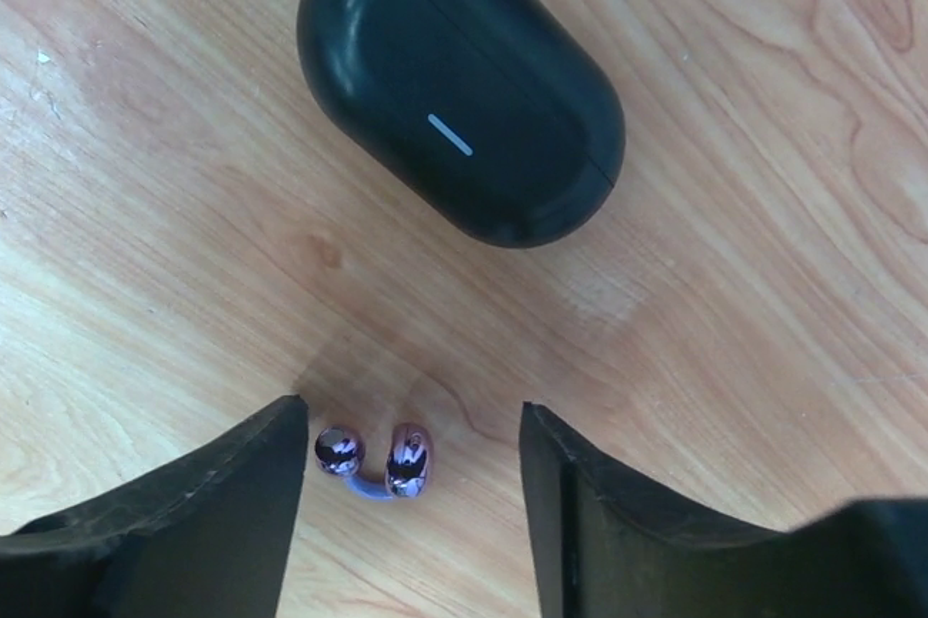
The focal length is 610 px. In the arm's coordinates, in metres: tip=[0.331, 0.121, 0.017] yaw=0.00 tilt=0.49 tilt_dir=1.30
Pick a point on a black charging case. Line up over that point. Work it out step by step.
Black charging case: at (464, 89)
Where the gripper would land: (408, 402)
Offset right in the picture ≈ 0.009 m
Offset up in the picture ≈ 0.073 m
Picture right, in the arm's axes = (cos(yaw), sin(yaw)) = (cos(0.00), sin(0.00)) = (1.000, 0.000)
Picture up, in the arm's axes = (-sin(yaw), cos(yaw)) = (0.000, 1.000)
Move = offset right * picture right + offset up * picture up = 0.009 * (1.000, 0.000) + 0.073 * (0.000, 1.000) = (0.009, 0.073) m
Goal = tip + move = (0.331, 0.121) + (0.009, 0.073) = (0.340, 0.194) m
Distance to move = sqrt(0.009^2 + 0.073^2) = 0.074 m
Lined up to begin with (within 0.02 m)? 0.074 >= 0.02, so no
